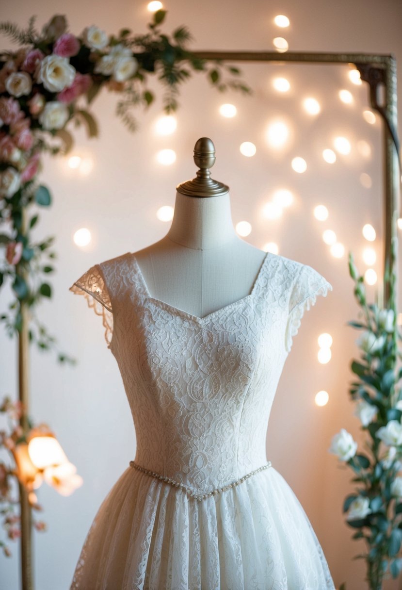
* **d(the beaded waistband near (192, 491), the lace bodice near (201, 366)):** 0.22 metres
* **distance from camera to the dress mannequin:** 1.69 metres
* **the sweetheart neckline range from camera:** 1.64 metres
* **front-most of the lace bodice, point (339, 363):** the lace bodice
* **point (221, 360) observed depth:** 1.62 metres
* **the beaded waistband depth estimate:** 1.63 metres
